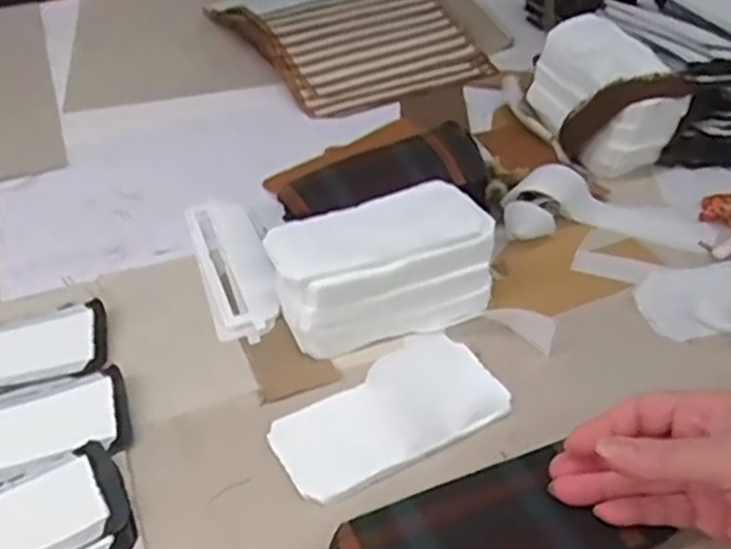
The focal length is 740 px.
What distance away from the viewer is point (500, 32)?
1019 millimetres

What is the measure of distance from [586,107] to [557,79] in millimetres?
59

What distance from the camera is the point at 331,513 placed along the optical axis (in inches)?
16.38

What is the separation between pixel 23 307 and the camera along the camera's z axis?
0.582m

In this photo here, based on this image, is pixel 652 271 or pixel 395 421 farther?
pixel 652 271

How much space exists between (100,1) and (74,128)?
344 mm

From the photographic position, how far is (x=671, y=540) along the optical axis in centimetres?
38.4

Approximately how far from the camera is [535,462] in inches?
16.37

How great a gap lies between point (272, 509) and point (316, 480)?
0.097 ft

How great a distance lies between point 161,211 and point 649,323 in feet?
1.407

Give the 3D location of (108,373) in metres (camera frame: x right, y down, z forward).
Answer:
(-0.173, 0.067, 0.501)

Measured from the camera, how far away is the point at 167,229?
656mm

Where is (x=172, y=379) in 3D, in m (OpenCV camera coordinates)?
(-0.133, 0.072, 0.512)

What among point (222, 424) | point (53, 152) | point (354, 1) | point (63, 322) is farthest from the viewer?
point (354, 1)

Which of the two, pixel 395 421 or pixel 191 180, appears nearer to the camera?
pixel 395 421

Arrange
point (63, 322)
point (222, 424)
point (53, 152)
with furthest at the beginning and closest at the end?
point (53, 152) > point (63, 322) > point (222, 424)

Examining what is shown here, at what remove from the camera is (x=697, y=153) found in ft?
2.211

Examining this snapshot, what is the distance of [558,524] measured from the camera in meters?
0.387

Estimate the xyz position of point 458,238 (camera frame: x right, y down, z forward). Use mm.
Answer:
(64, -25, 511)

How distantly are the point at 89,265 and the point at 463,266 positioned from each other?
0.324 metres

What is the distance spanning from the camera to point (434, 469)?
1.437 feet

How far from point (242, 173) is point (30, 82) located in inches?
14.78

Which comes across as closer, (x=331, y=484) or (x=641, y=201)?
(x=331, y=484)
